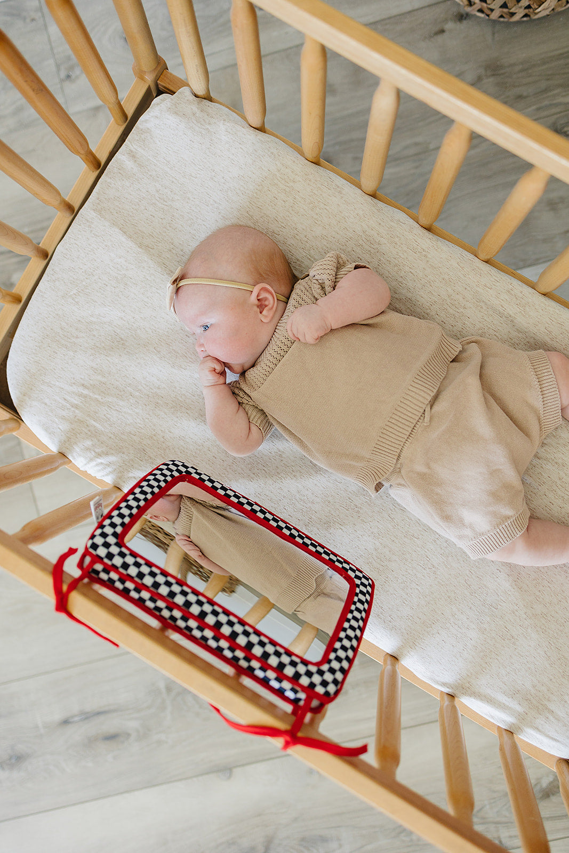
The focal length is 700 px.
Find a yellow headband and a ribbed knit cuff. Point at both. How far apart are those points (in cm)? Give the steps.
Yellow headband: pixel (206, 281), depth ~ 79.6 cm
Ribbed knit cuff: pixel (547, 391), depth ~ 78.0 cm
Offset in the image plane ~ 40.1 cm
Depth offset = 79.6 - 78.0 = 1.6 cm
Straight-line distance = sqrt(offset in the image plane**2 + depth offset**2) = sqrt(40.1**2 + 1.6**2) = 40.1 cm
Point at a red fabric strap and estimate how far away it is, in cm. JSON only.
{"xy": [293, 739], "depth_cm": 56.9}
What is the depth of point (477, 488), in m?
0.781
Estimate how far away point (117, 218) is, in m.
0.866
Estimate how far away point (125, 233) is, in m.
0.866
